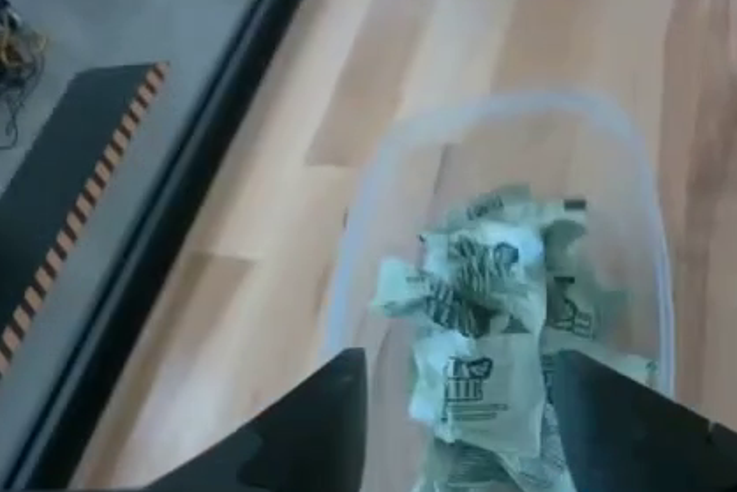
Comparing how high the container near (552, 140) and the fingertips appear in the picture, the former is higher.
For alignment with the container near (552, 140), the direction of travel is right.
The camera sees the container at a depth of 238 mm.
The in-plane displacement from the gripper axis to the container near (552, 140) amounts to 49 mm to the right and 27 mm up.
